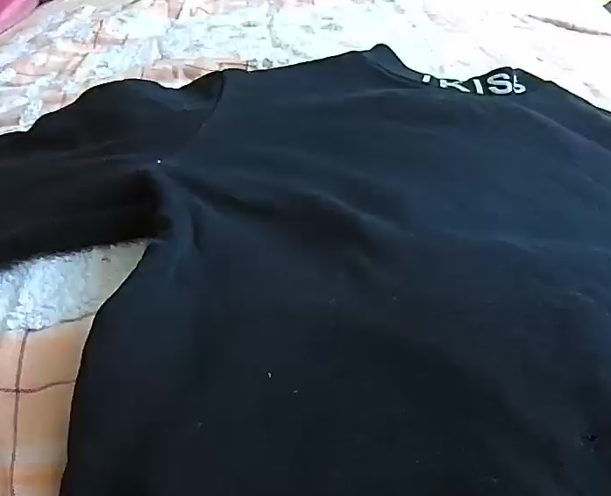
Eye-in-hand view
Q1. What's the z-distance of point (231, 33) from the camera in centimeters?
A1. 50.8

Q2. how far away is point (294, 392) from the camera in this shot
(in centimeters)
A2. 17.6

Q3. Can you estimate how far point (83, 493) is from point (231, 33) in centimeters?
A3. 46.6

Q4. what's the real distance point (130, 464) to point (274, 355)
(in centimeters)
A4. 6.3

